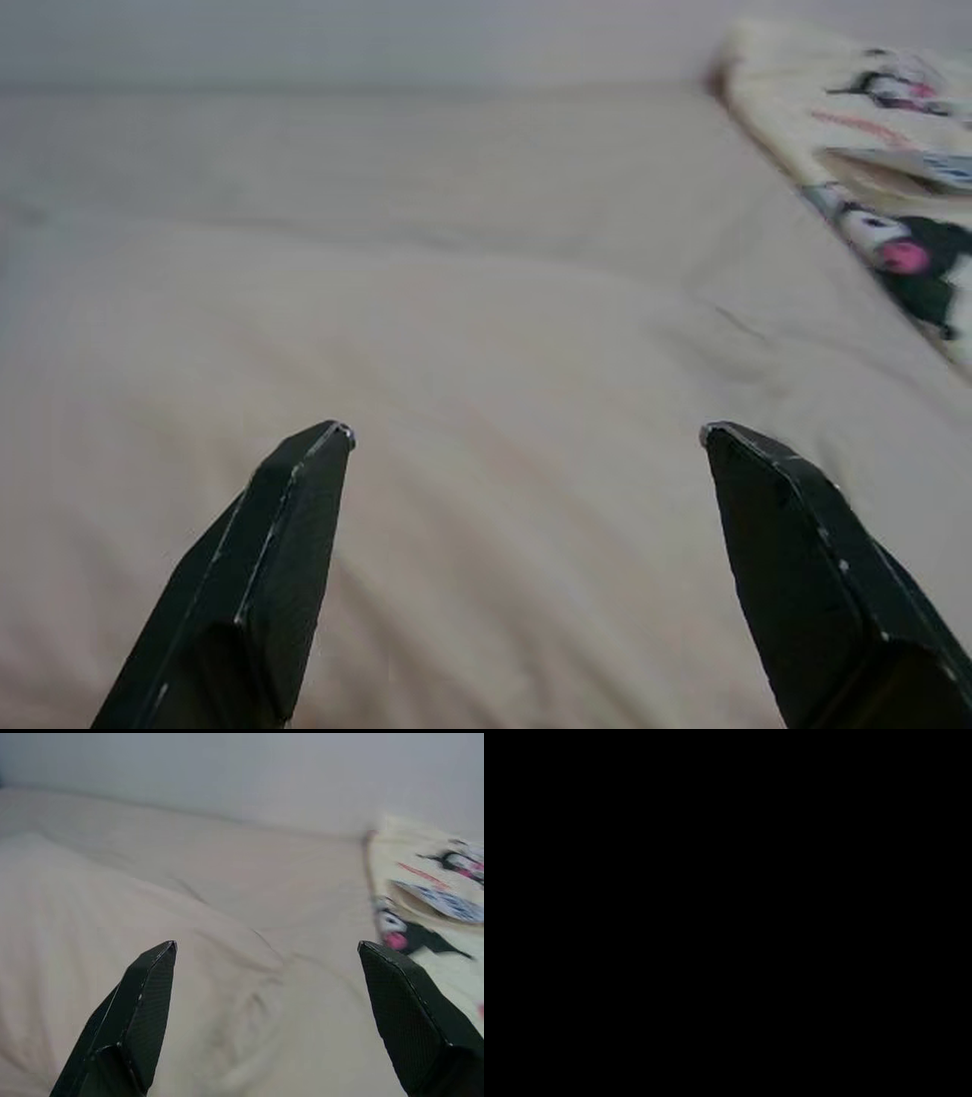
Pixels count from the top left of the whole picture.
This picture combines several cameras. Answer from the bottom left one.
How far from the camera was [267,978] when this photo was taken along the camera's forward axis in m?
0.523

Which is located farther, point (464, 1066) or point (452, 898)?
point (452, 898)

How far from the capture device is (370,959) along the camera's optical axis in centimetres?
10.2

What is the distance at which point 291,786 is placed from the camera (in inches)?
35.12

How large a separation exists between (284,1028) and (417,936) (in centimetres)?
34.2

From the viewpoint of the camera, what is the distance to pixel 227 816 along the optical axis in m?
0.976

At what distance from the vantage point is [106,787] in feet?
3.229

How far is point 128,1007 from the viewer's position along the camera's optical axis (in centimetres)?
7.4

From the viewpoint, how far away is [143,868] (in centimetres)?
78.9

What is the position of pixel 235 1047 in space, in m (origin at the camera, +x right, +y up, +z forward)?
(-0.009, -0.194, 0.436)

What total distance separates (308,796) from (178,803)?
40.4 cm

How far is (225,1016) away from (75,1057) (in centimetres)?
39.7

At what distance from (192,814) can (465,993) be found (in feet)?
2.744

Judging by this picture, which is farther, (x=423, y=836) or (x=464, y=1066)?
(x=423, y=836)

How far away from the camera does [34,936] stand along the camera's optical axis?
39.9 cm

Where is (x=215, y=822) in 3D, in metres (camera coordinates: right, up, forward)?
(-0.081, 0.275, 0.960)

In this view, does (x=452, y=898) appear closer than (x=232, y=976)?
No
